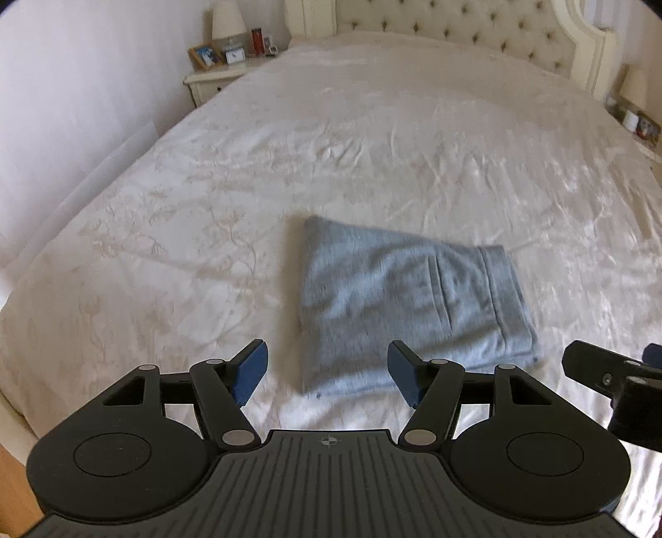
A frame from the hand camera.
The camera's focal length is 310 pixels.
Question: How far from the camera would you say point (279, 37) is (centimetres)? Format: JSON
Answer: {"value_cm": 135.2}

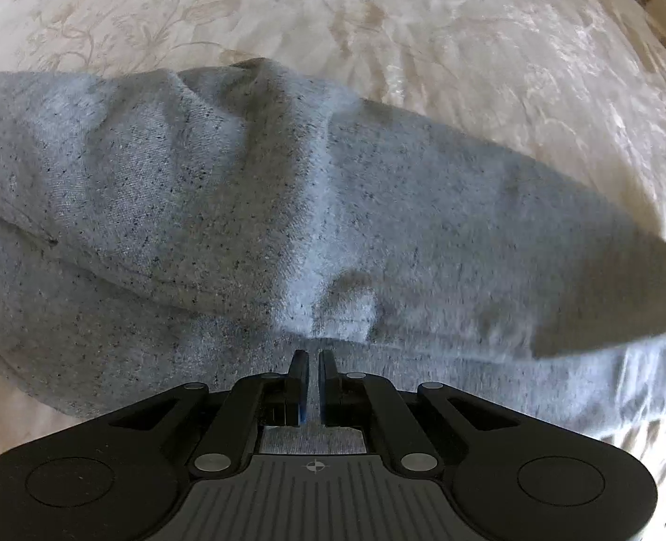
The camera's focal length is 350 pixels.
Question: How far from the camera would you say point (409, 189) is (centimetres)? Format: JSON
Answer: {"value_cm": 18.5}

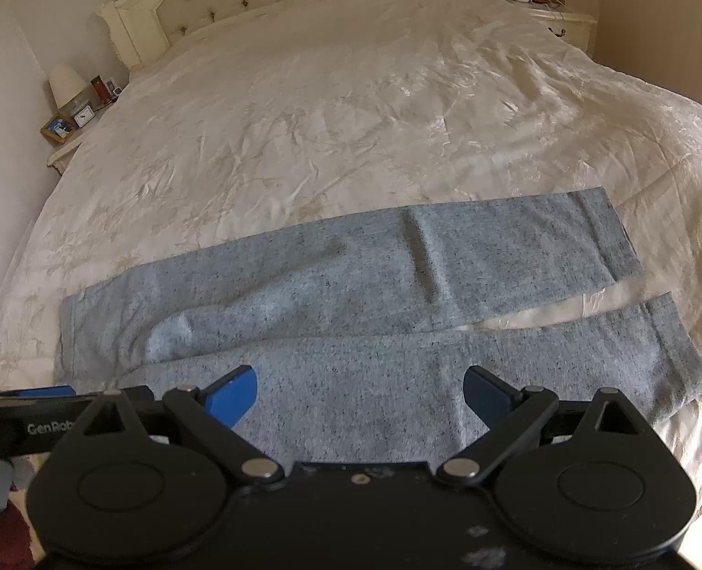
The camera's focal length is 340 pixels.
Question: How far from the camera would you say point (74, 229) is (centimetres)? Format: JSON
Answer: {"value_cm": 56.0}

